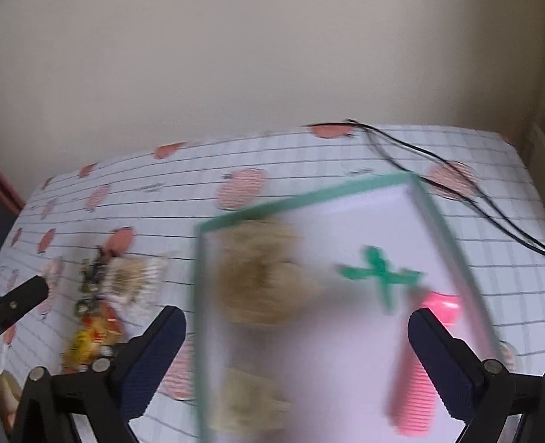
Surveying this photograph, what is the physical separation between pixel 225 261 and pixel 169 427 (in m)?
0.167

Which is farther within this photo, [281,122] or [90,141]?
[90,141]

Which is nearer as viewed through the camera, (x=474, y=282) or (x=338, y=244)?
(x=474, y=282)

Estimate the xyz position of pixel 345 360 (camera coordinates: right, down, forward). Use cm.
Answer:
(5.4, 10.6, 18.0)

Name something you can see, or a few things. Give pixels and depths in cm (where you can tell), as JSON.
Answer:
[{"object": "green clip", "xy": [381, 271], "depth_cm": 21.2}, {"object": "black cable", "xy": [474, 205]}, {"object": "pink comb", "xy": [422, 384], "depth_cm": 13.2}, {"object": "cream scrunchie", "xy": [260, 273], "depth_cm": 20.8}]

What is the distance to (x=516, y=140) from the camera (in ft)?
1.010

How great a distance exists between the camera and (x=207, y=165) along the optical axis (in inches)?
15.08

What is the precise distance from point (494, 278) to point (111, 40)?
0.638 metres

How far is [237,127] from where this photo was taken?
1.449ft

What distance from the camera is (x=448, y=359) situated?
0.207 ft

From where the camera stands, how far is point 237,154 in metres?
0.377

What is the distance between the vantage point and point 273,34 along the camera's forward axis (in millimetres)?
313

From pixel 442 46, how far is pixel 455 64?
34 mm

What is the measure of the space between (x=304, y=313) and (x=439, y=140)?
277 mm

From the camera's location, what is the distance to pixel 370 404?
15.3 cm

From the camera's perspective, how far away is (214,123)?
444 millimetres

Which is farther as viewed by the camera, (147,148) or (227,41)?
(147,148)

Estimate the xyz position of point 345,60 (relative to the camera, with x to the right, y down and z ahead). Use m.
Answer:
(0.098, -0.230, 0.323)
